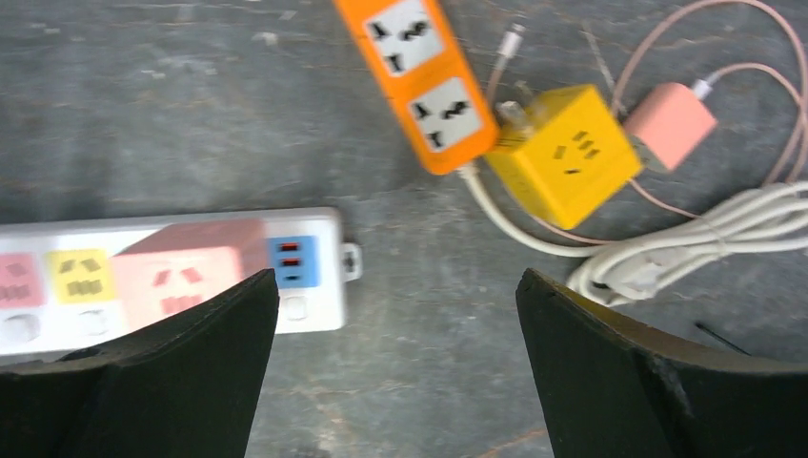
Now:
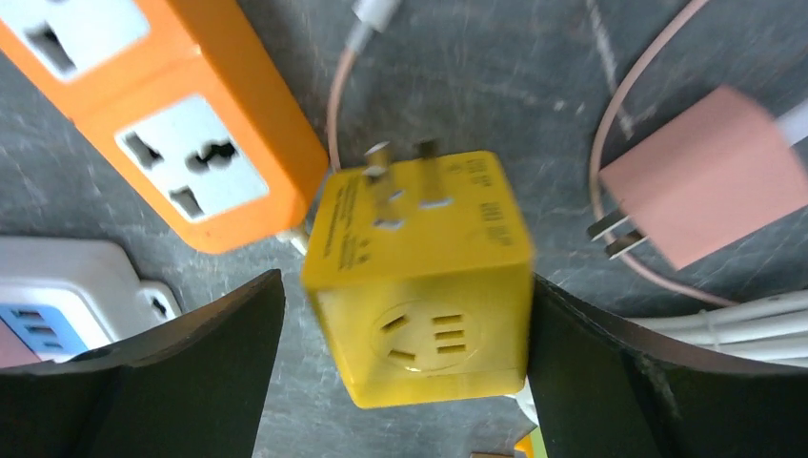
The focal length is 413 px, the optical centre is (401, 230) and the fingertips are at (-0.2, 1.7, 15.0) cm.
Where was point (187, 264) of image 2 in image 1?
[375, 225]
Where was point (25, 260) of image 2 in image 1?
[288, 213]
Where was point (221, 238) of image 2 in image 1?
[449, 161]
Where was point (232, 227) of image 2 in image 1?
[455, 153]
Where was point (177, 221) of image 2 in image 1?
[425, 154]
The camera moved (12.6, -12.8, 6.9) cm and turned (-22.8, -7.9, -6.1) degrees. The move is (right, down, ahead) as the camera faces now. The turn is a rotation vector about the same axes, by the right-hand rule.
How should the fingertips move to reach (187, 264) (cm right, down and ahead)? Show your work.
Same point in image 1: (375, 225)
Lens distortion: small
Corrected for the turn = (375, 225) rotated by (22.8, 7.9, 6.1) degrees = (443, 51)
Parallax in x = 443 − 187 = 256 px
Pixels from centre = 443 − 401 = 42 px
Depth = (focal length × move right − pixels from centre × move ahead) ÷ parallax = (413 × 12.6 − 42 × 6.9) ÷ 256 = (5203.8 − 289.8) ÷ 256 = 4914 ÷ 256 = 19.2 cm
Right of the camera ≈ -10.1 cm
Down from the camera ≈ 1.6 cm
Offset = (right, down, depth) − fingertips = (-10.1, 1.6, 19.2) − (-0.2, 1.7, 15.0) = (-9.9, -0.1, 4.2) cm
Between the fingers? no
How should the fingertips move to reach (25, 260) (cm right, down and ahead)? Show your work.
Same point in image 1: (288, 213)
Lens distortion: small
Corrected for the turn = (288, 213) rotated by (22.8, 7.9, 6.1) degrees = (351, 29)
Parallax in x = 351 − 25 = 326 px
Pixels from centre = 351 − 401 = -50 px
Depth = (focal length × move right − pixels from centre × move ahead) ÷ parallax = (413 × 12.6 − (-50) × 6.9) ÷ 326 = (5203.8 − (-345)) ÷ 326 = 5548.8 ÷ 326 = 17.0 cm
Right of the camera ≈ -15.7 cm
Down from the camera ≈ 1.2 cm
Offset = (right, down, depth) − fingertips = (-15.7, 1.2, 17.0) − (-0.2, 1.7, 15.0) = (-15.5, -0.5, 2.0) cm
Between the fingers? no
